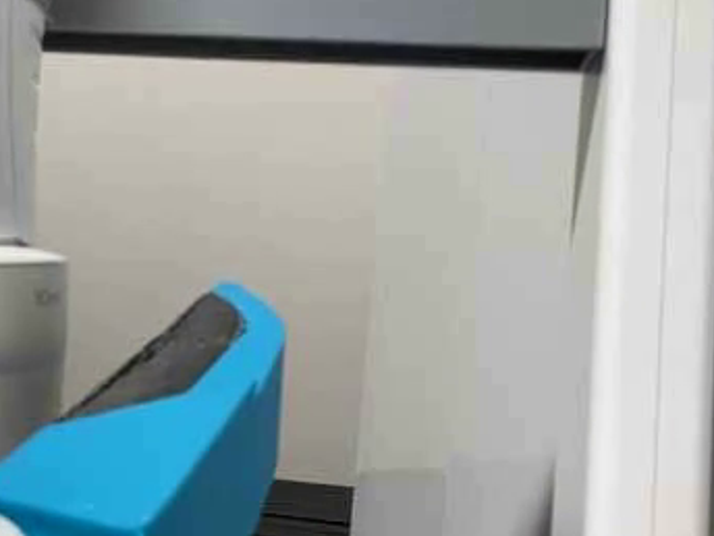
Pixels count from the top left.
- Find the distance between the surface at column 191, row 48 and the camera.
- Roughly 19.2 cm from the viewpoint.
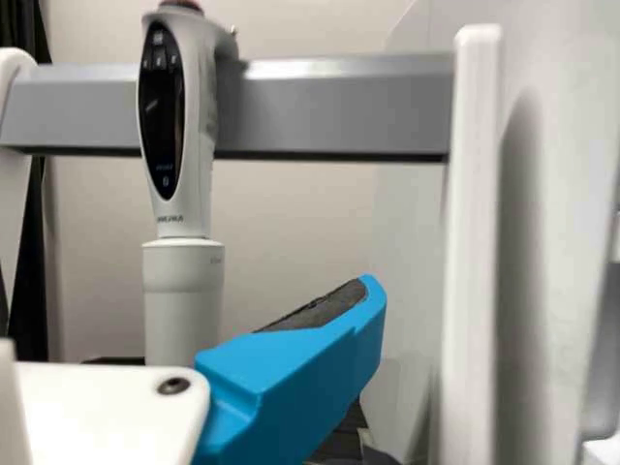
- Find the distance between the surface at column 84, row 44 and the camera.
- Roughly 95.6 cm from the viewpoint.
